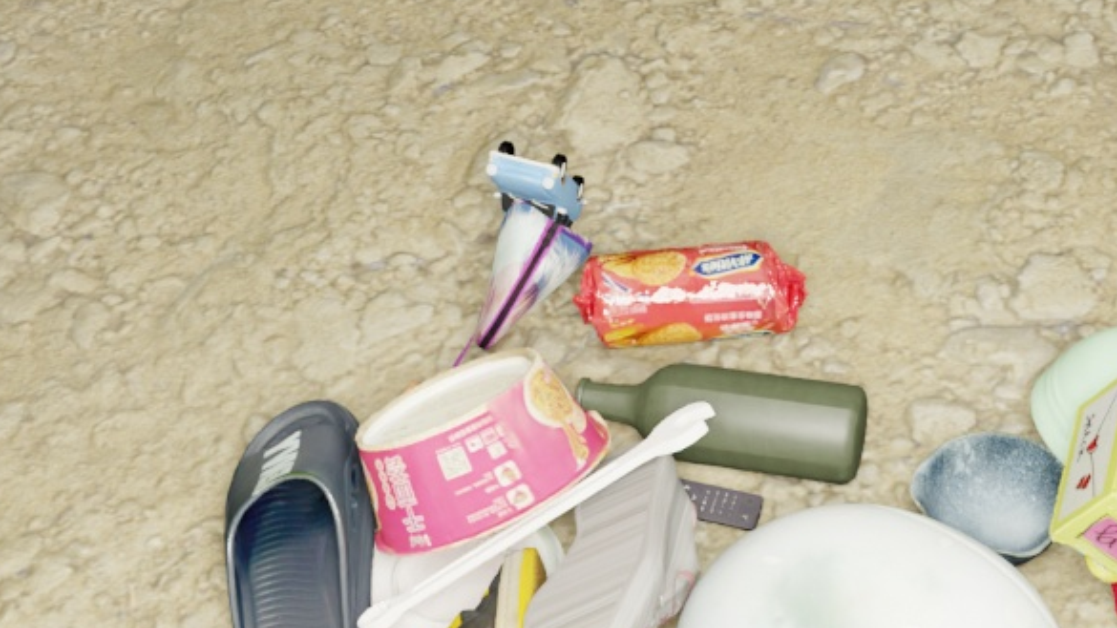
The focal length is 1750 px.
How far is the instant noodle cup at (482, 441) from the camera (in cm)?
119.6
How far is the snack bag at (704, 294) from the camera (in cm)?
133.1
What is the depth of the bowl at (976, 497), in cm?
118.8
